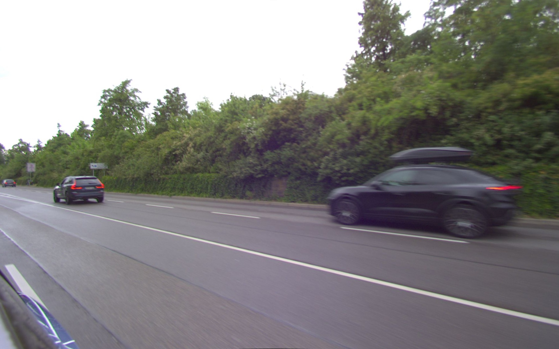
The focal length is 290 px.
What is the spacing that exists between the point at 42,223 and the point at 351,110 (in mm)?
12945

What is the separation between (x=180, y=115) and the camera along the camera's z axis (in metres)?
32.3

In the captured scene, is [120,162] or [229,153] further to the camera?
[120,162]

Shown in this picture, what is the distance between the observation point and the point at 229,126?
20.6 meters

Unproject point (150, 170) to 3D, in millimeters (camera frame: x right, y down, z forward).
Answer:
(-10347, -218, 24166)

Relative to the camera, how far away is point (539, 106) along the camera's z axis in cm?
909

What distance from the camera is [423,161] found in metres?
10.4

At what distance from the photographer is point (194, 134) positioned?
22522 mm

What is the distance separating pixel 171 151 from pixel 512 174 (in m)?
21.8

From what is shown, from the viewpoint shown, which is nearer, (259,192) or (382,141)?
(382,141)

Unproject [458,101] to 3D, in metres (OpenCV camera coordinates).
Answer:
(6.26, -2.38, 9.90)

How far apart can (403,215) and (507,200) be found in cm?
213

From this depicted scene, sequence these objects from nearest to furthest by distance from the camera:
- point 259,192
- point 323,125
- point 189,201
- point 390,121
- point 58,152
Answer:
point 390,121, point 323,125, point 259,192, point 189,201, point 58,152

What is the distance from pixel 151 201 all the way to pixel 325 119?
12599mm

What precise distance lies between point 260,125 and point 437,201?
11.1 meters

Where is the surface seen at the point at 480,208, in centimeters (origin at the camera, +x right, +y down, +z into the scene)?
(438, 72, 618)

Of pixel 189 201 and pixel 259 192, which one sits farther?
pixel 189 201

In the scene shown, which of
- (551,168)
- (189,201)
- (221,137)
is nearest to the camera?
(551,168)

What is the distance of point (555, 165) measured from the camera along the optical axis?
8142mm

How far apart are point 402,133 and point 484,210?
595cm

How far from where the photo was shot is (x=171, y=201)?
62.4ft

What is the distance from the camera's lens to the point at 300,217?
395 inches

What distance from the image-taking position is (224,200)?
16.7 metres
